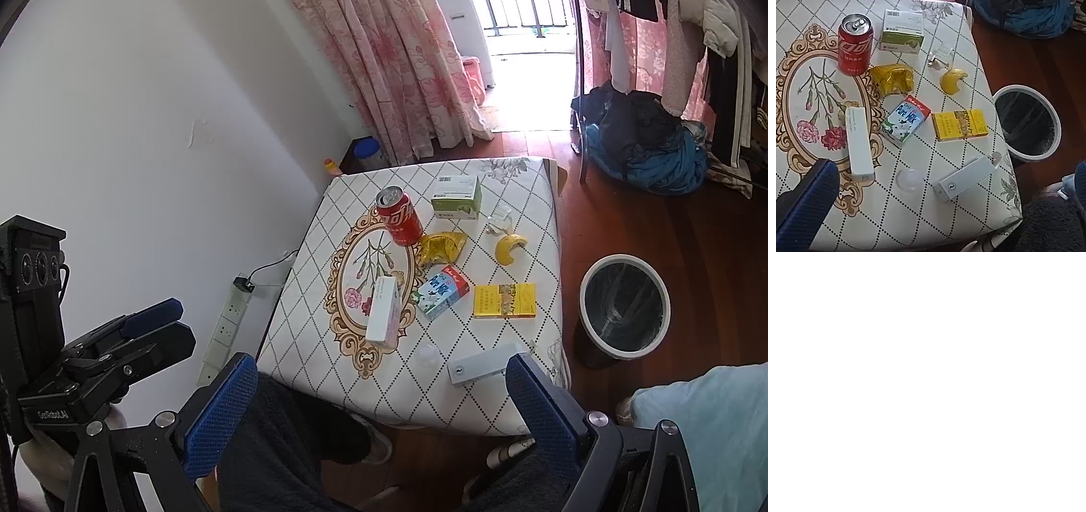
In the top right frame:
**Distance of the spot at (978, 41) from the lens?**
133.4 cm.

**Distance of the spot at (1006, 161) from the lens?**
55.2 cm.

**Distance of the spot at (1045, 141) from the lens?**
87.7 cm.

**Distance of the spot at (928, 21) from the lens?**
67.7 cm.

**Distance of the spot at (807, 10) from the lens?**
60.0 cm.

